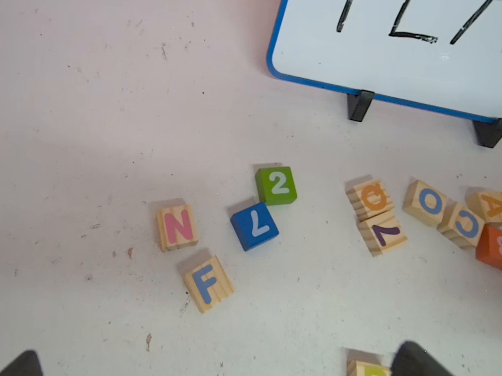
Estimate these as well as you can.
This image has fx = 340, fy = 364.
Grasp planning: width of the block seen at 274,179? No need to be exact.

Approx. 3 cm.

